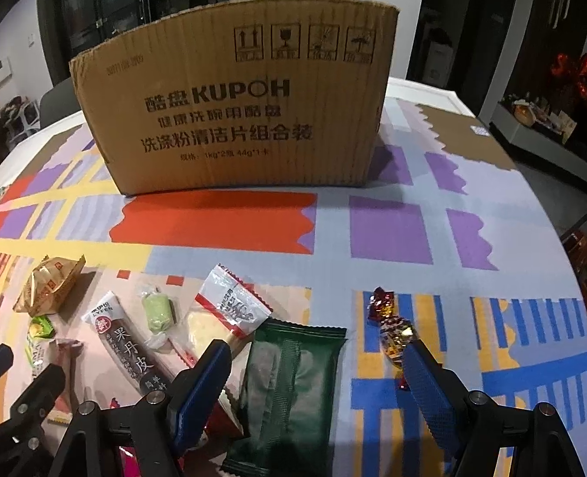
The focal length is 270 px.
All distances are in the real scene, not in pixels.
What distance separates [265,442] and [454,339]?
0.426 feet

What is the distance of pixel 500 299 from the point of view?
0.155m

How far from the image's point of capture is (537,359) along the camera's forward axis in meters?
0.121

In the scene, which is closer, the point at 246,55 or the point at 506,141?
the point at 246,55

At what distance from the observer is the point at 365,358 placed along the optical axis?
13.8 cm

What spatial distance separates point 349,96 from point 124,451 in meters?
0.247

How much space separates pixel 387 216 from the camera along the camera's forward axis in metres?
0.205

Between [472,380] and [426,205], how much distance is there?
0.149 meters

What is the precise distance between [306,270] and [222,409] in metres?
0.101

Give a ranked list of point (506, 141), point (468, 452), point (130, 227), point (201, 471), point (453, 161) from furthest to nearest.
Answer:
point (506, 141)
point (453, 161)
point (130, 227)
point (201, 471)
point (468, 452)

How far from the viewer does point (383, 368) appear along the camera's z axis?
0.439ft

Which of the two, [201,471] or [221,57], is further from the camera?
[221,57]

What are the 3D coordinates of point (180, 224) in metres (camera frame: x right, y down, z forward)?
(-0.092, -0.013, 0.206)

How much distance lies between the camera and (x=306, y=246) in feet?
0.618

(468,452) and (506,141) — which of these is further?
(506,141)

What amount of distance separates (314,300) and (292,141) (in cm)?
11.3

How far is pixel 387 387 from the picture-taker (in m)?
0.126

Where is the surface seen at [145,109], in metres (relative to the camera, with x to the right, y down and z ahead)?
(-0.110, -0.097, 0.159)

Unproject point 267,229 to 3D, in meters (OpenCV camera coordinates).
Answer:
(-0.019, -0.007, 0.199)

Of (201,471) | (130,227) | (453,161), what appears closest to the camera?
(201,471)

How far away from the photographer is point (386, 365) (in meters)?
0.135

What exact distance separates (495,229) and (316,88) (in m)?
0.198

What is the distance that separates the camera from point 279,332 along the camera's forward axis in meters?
0.142
